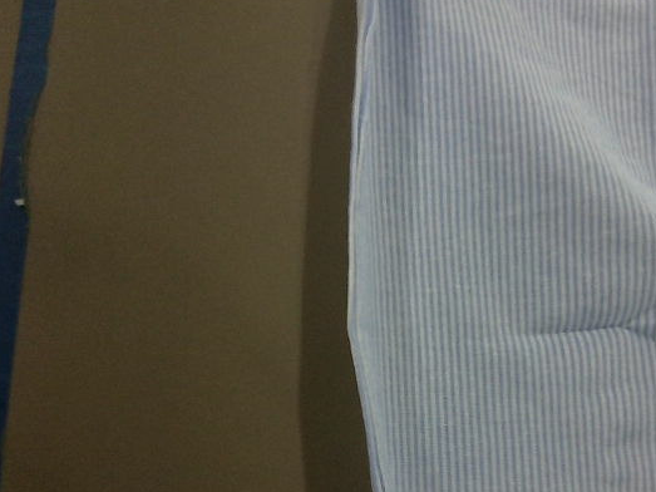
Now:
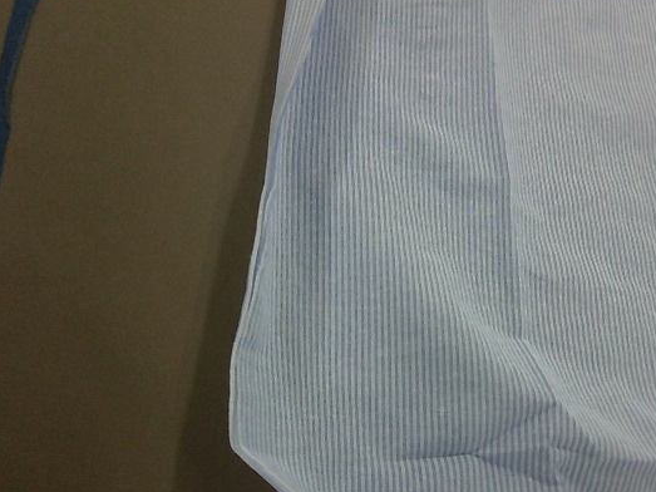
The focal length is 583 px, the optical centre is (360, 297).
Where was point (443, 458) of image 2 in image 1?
[588, 332]
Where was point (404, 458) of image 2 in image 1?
[542, 332]
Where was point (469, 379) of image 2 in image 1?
[622, 238]
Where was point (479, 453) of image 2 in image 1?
[632, 325]
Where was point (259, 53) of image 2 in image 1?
out of view
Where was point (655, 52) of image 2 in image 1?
out of view
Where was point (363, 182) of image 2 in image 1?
[478, 12]
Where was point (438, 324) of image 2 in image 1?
[581, 174]
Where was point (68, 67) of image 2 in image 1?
out of view
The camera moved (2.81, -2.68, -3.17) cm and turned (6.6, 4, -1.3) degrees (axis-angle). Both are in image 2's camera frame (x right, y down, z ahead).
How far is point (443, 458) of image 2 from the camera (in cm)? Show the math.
In image 1: (588, 332)
Lens distortion: small
Without the rotation = (588, 332) rotated by (-6.6, -4, 1.3) degrees = (543, 403)
Shift in x = 543 - 443 = 100 px
Pixels from centre = 543 - 360 = 183 px
Depth = (focal length × move right - pixels from centre × move ahead) / shift = (583 × 2.81 - 183 × (-3.17)) / 100 = (1638.23 - (-580.11)) / 100 = 2218.34 / 100 = 22.2 cm
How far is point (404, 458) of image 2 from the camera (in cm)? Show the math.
In image 1: (542, 332)
Lens distortion: small
Without the rotation = (542, 332) rotated by (-6.6, -4, 1.3) degrees = (499, 403)
Shift in x = 499 - 404 = 95 px
Pixels from centre = 499 - 360 = 139 px
Depth = (focal length × move right - pixels from centre × move ahead) / shift = (583 × 2.81 - 139 × (-3.17)) / 95 = (1638.23 - (-440.63)) / 95 = 2078.86 / 95 = 21.9 cm
